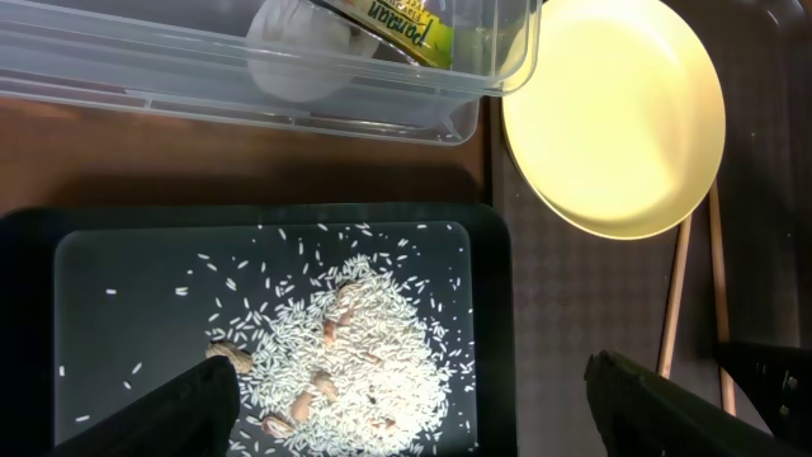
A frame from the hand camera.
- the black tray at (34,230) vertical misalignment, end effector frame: Down: 0.021 m
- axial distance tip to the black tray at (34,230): 0.117 m
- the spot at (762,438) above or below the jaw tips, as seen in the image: Below
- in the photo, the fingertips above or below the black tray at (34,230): Below
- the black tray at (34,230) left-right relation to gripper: Left
